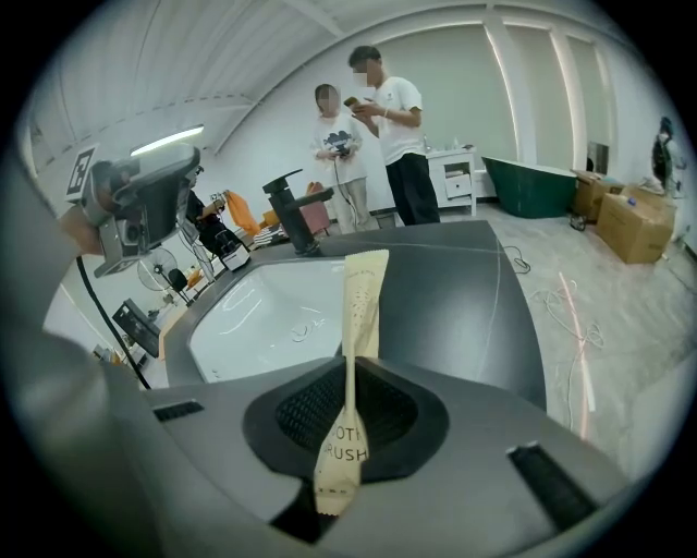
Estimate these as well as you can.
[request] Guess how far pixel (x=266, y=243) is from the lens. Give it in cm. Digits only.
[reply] 348.8
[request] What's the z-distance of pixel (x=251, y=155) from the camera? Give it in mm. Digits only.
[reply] 2752
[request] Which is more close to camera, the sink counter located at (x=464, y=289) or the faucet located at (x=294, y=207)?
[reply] sink counter
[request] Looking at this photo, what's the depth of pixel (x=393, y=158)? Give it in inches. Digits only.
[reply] 40.0
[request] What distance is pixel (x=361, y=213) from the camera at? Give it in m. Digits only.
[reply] 1.670
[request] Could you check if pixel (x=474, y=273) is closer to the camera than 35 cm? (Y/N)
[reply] Y
